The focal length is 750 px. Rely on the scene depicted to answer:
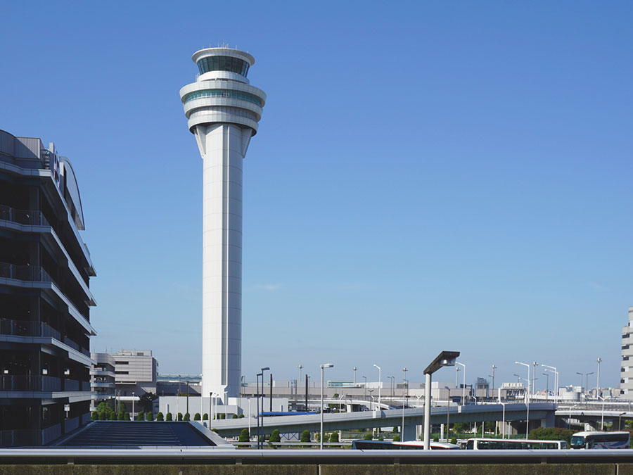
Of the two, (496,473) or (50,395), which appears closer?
(496,473)

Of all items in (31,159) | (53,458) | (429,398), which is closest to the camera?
(53,458)

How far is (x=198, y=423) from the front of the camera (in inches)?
2771

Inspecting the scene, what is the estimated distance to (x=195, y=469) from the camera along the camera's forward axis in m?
14.5

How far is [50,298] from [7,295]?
4.34 meters

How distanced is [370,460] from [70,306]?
1887 inches

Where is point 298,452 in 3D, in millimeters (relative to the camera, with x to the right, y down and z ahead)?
(-353, 4235, 14711)

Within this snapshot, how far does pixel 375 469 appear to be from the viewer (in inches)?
585

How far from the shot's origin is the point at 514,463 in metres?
15.2

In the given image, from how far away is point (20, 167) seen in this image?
4638 centimetres

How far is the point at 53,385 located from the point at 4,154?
50.9 feet

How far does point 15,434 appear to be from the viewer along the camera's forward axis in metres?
44.9

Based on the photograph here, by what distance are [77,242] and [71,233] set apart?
3329 mm

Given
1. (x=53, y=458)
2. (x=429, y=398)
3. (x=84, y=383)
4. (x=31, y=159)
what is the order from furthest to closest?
(x=84, y=383), (x=31, y=159), (x=429, y=398), (x=53, y=458)

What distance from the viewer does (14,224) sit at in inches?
1764

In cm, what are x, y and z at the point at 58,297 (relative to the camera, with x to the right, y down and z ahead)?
(-1790, 414, 5178)

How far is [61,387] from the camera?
5484 centimetres

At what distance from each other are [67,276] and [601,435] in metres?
55.8

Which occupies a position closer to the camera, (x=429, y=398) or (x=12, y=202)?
(x=429, y=398)

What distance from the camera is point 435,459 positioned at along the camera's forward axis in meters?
15.0

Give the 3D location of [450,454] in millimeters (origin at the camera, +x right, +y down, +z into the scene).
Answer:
(2687, 4344, 14992)

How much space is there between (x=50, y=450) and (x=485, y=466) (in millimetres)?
8598

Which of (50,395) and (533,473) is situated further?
(50,395)
